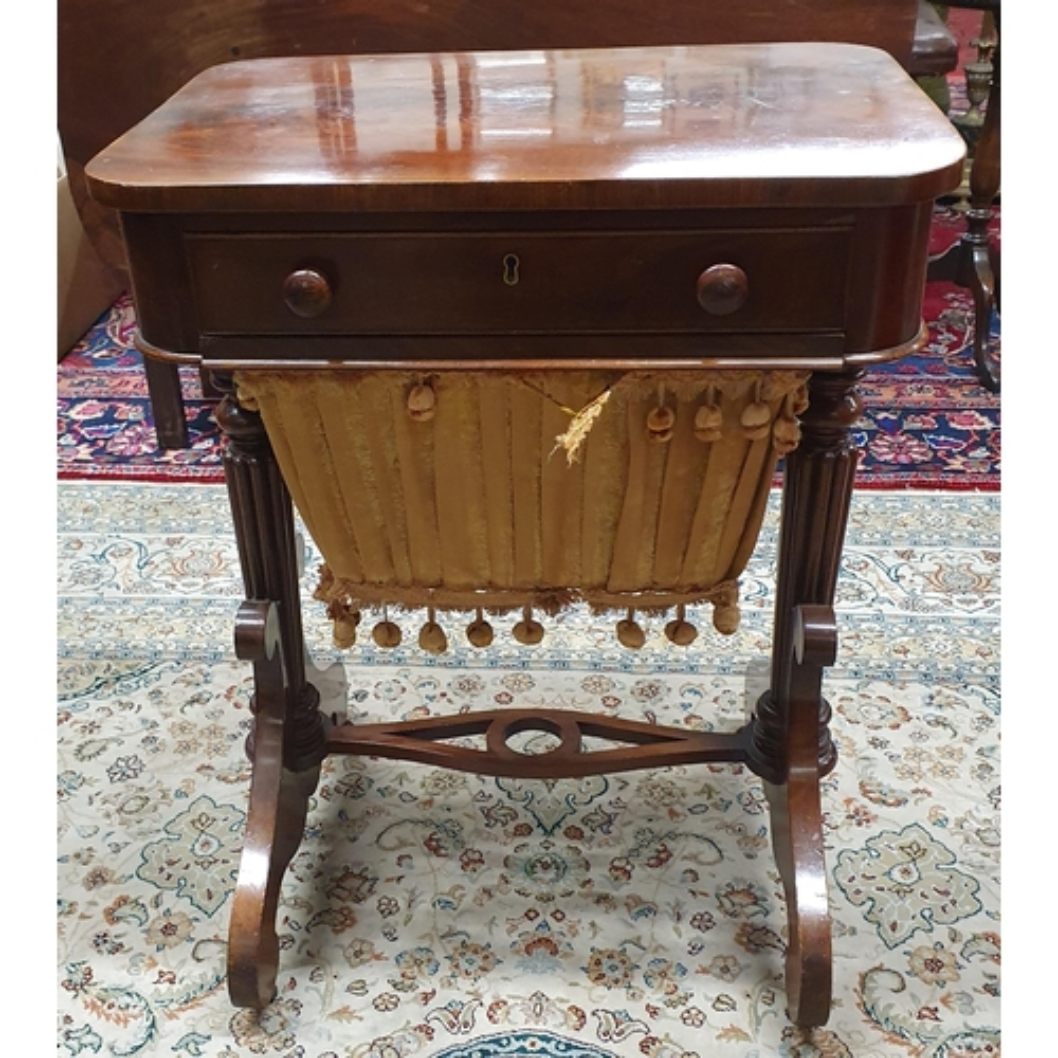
Q1. From the viewpoint of this shot, is the turned wooden leg at [800, 682] under 0.8 m away?
A1. no

Q2. Can you tell how far the wooden table top is from the camera, in m?
A2. 1.20 m

Q3. Depth of the drawer front from the viewer, in m?
A3. 1.16 m

Q4. Guess how far the mahogany table at [536, 282] is from the lens. (Unit: m)
A4. 1.16 m

